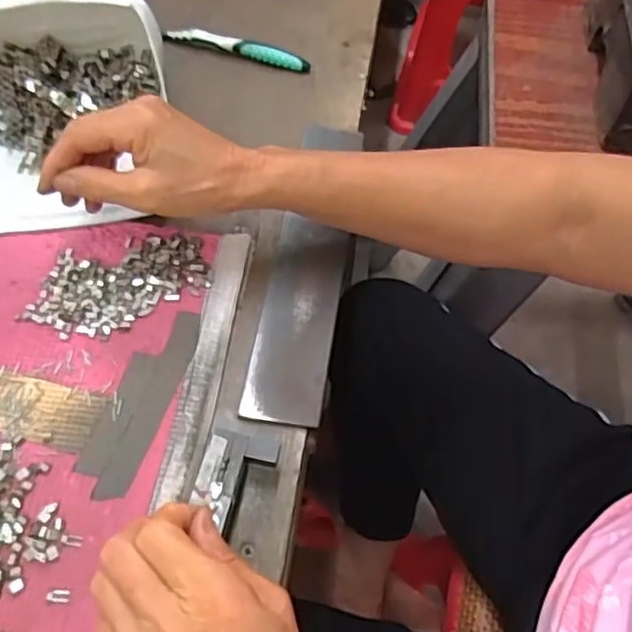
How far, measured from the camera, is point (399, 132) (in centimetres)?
147.8

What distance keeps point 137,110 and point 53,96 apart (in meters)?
0.17

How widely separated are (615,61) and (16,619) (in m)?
0.59

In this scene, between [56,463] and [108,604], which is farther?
[56,463]

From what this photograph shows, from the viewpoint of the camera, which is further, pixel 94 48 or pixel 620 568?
pixel 94 48

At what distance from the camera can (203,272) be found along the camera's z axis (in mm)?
443

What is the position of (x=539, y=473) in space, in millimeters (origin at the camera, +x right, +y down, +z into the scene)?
(195, 135, 591)

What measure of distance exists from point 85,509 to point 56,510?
0.049 feet

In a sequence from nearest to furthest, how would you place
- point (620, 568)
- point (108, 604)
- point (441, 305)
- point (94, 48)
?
point (108, 604) → point (620, 568) → point (94, 48) → point (441, 305)

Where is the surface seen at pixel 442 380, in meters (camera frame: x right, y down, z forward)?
(0.123, 0.060, 0.649)

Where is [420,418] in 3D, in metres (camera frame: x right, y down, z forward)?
(0.098, 0.094, 0.631)

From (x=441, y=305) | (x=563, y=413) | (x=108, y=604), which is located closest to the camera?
(x=108, y=604)

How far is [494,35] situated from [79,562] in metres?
0.60

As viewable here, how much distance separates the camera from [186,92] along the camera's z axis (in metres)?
0.54

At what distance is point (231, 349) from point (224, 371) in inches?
0.89

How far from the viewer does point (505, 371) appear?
25.36 inches

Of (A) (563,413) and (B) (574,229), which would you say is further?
(A) (563,413)

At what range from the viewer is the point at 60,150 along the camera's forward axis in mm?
383

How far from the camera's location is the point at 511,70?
621mm

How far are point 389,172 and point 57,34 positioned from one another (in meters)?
0.31

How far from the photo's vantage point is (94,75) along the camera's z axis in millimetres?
501

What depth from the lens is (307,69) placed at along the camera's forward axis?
55.3cm

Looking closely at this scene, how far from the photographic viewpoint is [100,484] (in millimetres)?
376
